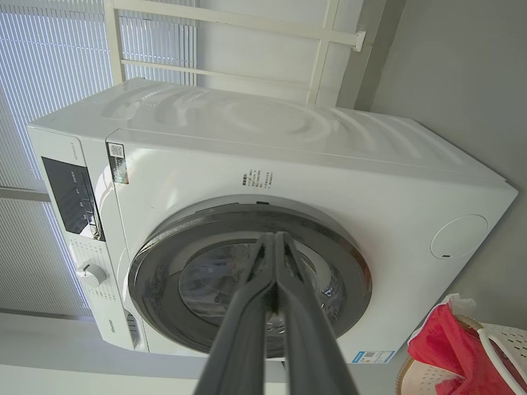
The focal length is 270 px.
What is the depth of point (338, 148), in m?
0.453
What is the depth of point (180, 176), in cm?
40.8
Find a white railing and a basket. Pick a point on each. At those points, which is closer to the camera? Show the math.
White railing: at (329, 36), depth ≈ 96.3 cm
Basket: at (523, 350), depth ≈ 31.4 cm
Comparison: 31.4 < 96.3
Closer to the camera: basket
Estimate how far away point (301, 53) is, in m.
1.053
